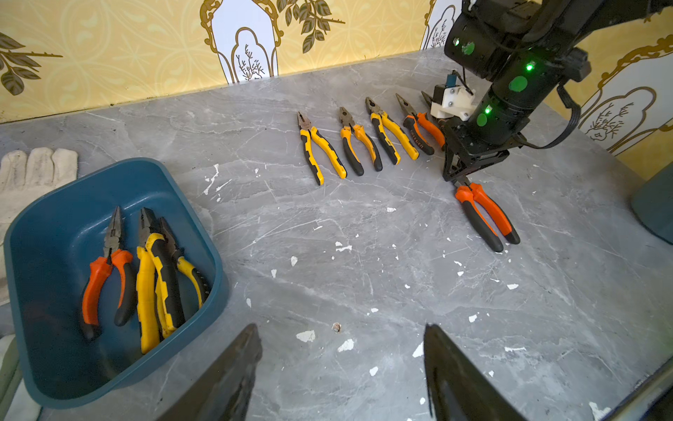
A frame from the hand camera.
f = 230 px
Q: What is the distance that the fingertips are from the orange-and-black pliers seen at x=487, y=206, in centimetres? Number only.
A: 36.1
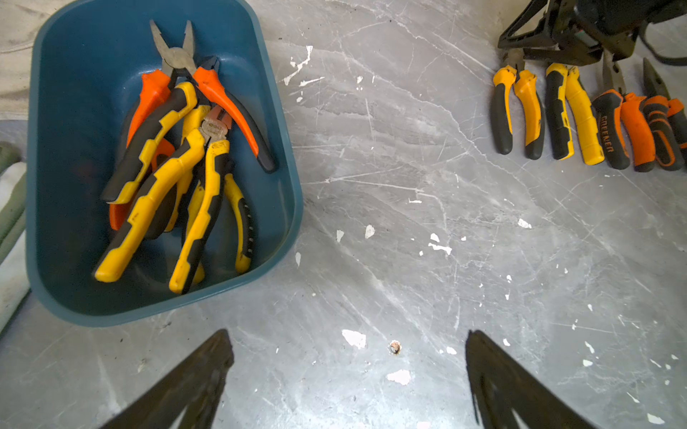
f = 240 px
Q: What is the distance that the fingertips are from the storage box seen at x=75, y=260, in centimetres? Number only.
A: 19.3
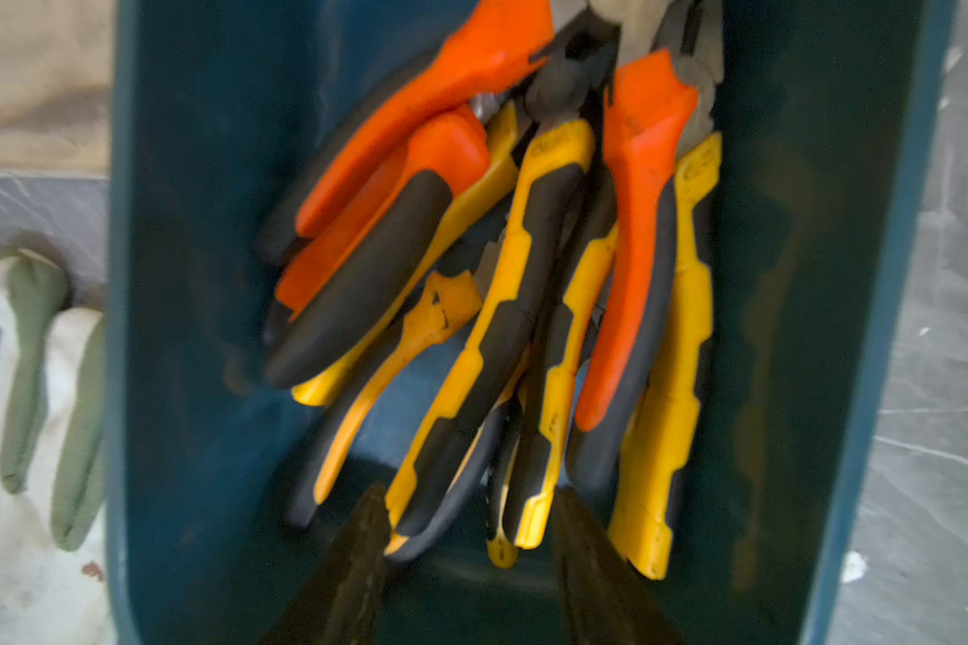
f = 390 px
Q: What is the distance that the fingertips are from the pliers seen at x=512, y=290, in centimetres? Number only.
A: 5.2
